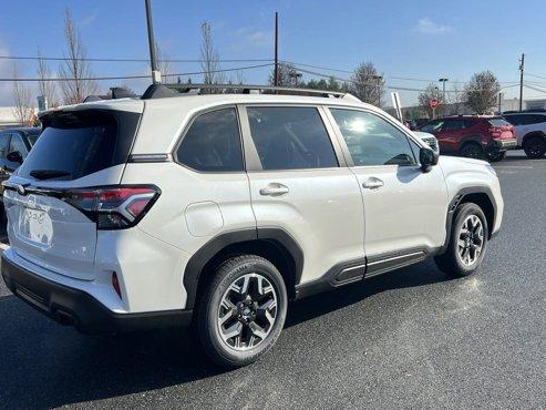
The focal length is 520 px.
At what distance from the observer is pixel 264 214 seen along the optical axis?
3478 millimetres

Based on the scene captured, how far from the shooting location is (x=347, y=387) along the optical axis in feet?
10.7

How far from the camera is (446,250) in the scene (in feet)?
16.9

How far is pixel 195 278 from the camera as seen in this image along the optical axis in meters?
3.22

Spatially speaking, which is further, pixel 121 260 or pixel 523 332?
pixel 523 332

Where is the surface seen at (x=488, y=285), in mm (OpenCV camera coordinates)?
(2114, 788, 5167)

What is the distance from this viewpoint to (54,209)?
322cm

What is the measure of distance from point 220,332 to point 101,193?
1.18m

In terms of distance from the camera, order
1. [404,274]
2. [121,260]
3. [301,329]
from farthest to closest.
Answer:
[404,274] → [301,329] → [121,260]

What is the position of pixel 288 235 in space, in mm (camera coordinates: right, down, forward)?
(106, 211, 3608)

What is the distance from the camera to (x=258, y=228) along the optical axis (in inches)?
135

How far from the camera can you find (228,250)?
3444mm

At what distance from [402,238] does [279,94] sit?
1.61 meters

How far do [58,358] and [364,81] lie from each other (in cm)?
5599

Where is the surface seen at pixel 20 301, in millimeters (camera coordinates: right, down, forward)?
(-2435, 934, 4963)

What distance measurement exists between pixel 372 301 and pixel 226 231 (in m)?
2.05

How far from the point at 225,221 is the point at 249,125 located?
0.78 m

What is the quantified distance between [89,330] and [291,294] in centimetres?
145

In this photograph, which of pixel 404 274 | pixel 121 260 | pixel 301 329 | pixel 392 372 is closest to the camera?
pixel 121 260

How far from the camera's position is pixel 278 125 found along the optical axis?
12.8 feet

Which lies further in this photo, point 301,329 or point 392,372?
point 301,329

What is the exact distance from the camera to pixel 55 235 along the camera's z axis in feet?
10.7
